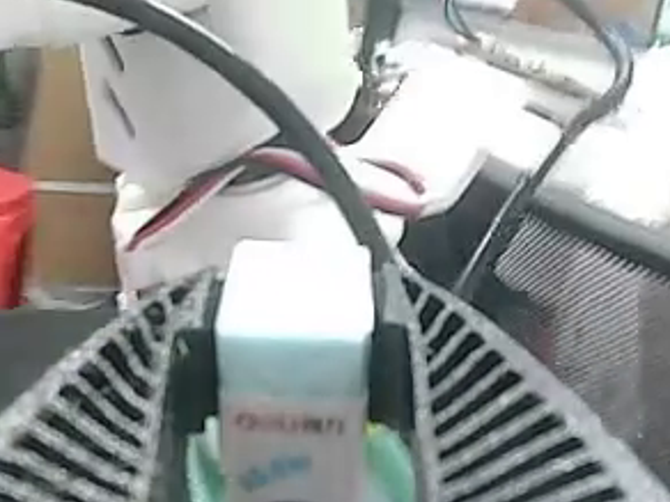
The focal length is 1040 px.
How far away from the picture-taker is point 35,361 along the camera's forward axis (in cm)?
63.9

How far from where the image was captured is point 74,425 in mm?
100

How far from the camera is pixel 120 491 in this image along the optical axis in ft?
0.311

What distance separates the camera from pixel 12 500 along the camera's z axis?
0.299 ft

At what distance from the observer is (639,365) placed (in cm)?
73.0

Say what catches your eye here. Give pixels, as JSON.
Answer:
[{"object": "small white eraser box", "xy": [294, 491]}]

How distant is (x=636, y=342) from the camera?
72.9 centimetres

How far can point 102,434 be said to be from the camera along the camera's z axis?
3.90 inches
